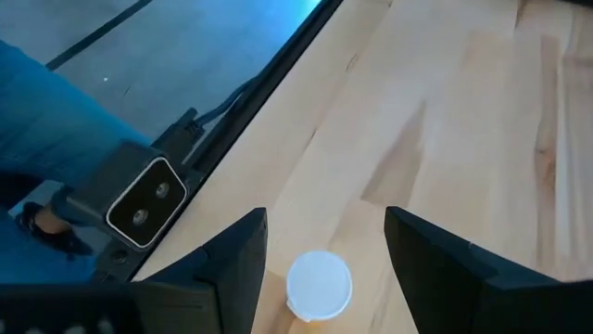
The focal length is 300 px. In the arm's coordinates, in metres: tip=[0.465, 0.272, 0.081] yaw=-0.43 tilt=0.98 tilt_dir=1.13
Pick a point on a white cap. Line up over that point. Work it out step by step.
White cap: pixel (319, 281)
Going straight down, the gripper lands at: (317, 280)
Offset right in the image ≈ -0.003 m
Offset up in the image ≈ -0.017 m
Image right, in the arm's axes = (cos(yaw), sin(yaw)) = (cos(-0.43), sin(-0.43)) = (0.909, -0.417)
Image up, in the arm's axes = (-sin(yaw), cos(yaw)) = (0.417, 0.909)
Move = offset right × image right + offset up × image up = -0.003 × (0.909, -0.417) + (-0.017) × (0.417, 0.909) = (-0.010, -0.014) m
New position = tip + move = (0.465, 0.272) + (-0.010, -0.014) = (0.455, 0.258) m
Distance to move = √((-0.010)² + (-0.014)²) = 0.017 m
Already lined up (within 0.02 m)? 0.017 < 0.02, so yes
